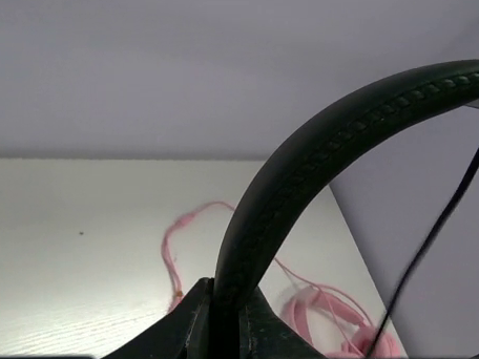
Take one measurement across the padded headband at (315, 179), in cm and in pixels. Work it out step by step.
Actual span ≈ 8.1 cm
Edge pixels: (217, 261), (459, 61)
Span in the image = √((459 - 217)² + (261 - 61)²) = 314 px
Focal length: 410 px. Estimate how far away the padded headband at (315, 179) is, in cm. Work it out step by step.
Distance = focal length × actual span / span in the image = 410 × 8.1 / 314 = 10.6 cm
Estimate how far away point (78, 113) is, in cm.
57.2
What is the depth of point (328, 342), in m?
0.757
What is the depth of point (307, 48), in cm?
62.1
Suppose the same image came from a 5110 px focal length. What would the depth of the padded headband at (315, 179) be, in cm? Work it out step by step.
Distance = focal length × actual span / span in the image = 5110 × 8.1 / 314 = 131.8 cm
